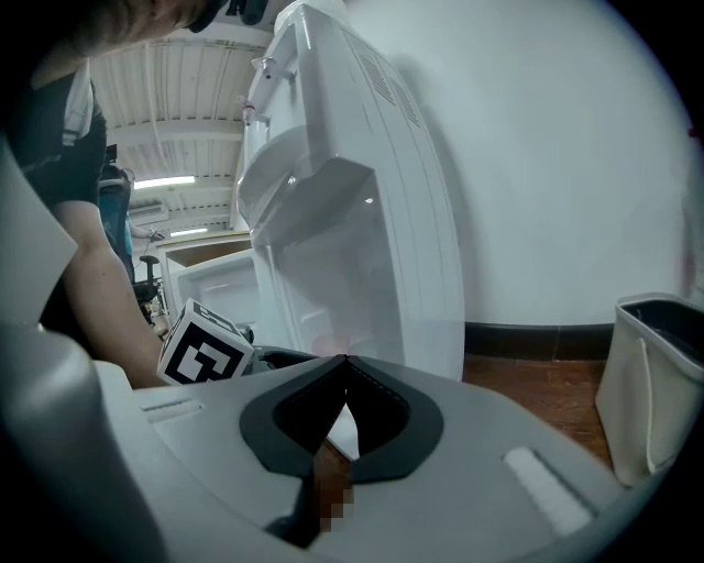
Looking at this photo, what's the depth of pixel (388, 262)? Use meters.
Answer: 0.131m.
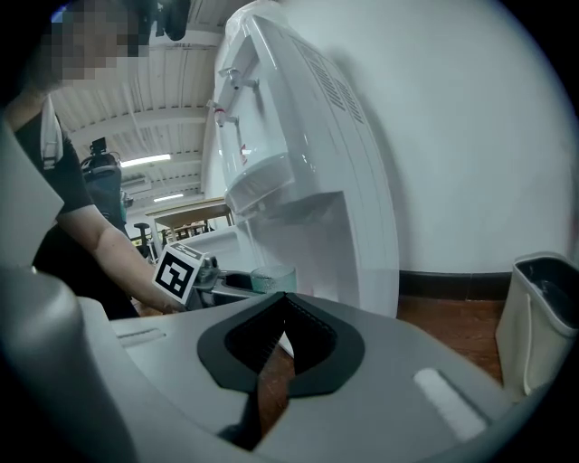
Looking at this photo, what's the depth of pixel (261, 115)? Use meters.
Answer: 0.194m.
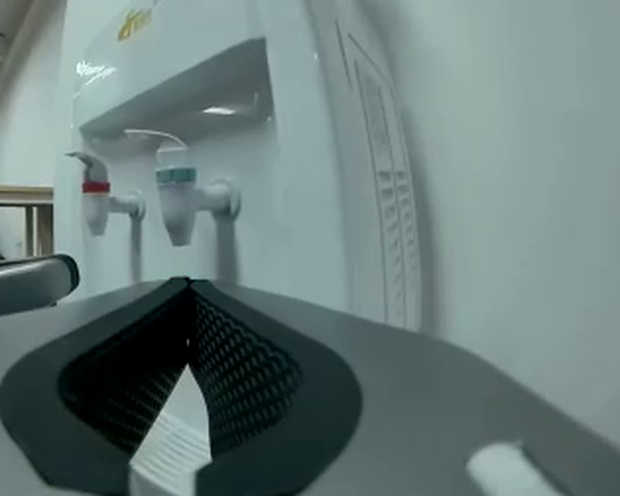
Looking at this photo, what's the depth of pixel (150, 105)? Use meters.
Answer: 0.194m.
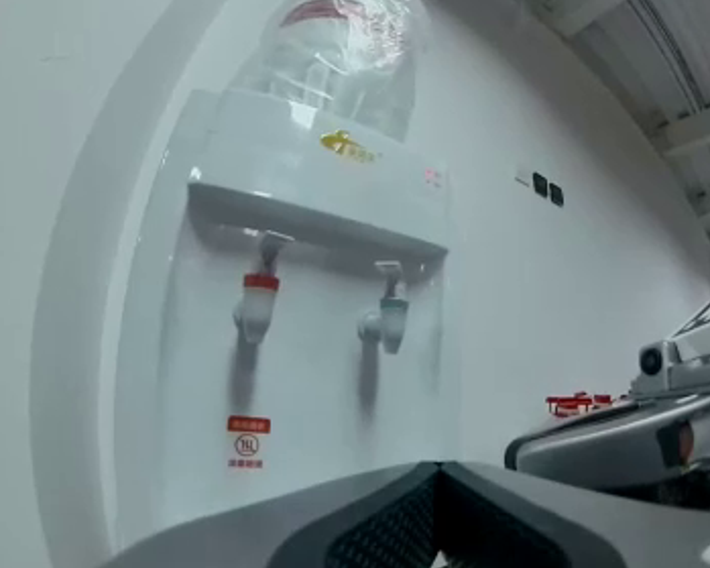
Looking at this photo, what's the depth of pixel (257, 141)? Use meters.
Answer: 0.249m.
